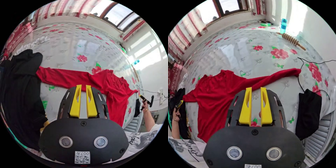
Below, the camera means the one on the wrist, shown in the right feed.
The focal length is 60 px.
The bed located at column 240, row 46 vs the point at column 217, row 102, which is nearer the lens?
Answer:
point at column 217, row 102
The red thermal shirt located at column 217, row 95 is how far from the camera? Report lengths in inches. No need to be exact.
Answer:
16
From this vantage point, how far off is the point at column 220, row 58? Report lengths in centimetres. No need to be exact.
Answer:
58
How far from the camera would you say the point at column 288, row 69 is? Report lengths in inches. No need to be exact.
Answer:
15
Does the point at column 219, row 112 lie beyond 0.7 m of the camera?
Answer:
No.
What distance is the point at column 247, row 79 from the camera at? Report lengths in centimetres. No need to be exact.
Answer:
40
